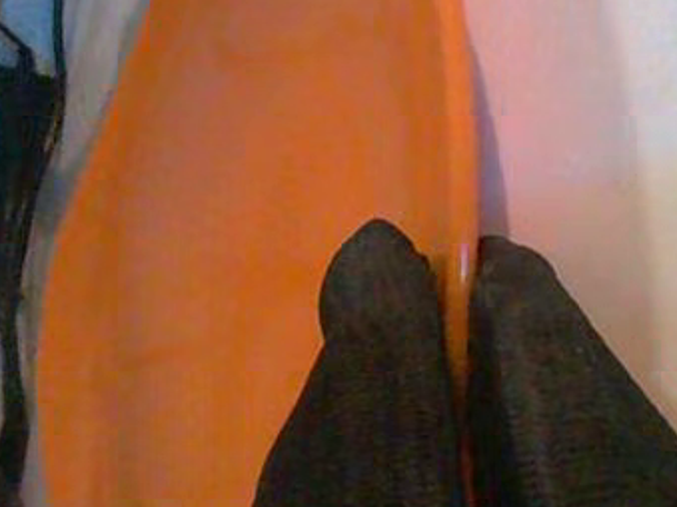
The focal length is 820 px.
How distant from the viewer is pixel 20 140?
1.491 ft

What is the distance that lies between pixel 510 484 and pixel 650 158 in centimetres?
4.9

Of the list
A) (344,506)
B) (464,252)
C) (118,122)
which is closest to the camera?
(344,506)

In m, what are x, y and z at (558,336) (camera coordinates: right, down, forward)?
(0.020, 0.008, 0.074)

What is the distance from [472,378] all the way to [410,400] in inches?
0.51

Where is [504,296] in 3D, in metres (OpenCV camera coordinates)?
(0.016, 0.004, 0.080)

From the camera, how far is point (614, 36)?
0.10 metres

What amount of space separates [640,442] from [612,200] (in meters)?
0.04

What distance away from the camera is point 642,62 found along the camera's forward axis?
9.8cm

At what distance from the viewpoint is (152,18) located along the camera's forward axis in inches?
9.61

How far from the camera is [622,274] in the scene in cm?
9.6

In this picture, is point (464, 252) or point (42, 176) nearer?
point (464, 252)

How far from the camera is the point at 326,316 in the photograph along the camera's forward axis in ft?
0.27

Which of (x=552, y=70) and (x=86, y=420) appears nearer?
(x=552, y=70)

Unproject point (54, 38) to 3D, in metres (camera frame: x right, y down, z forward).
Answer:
(-0.157, -0.119, 0.451)

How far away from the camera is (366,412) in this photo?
0.07m

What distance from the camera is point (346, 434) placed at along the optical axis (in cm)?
6.5

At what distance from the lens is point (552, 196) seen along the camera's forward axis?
0.11m

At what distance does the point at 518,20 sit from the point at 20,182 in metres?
0.38

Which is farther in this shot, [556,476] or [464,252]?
[464,252]

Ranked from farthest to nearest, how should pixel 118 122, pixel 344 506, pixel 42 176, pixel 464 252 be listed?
pixel 42 176 > pixel 118 122 > pixel 464 252 > pixel 344 506
